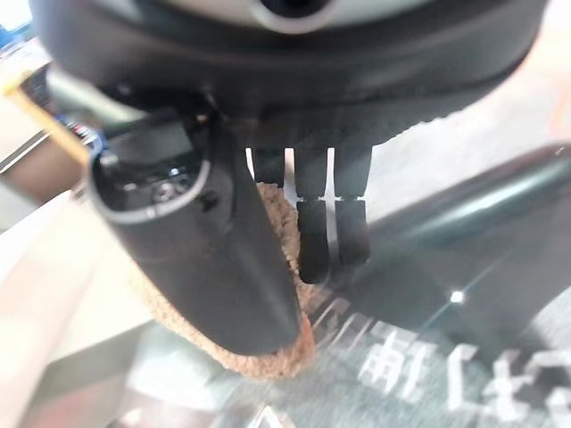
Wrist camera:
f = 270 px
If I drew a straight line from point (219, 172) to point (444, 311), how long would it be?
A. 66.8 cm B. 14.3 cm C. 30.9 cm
B
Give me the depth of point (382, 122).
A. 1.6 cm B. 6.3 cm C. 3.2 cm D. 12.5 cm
B
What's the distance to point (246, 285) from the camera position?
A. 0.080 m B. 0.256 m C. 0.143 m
A
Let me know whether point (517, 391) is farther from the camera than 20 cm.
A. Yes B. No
B
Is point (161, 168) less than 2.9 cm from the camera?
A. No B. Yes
A
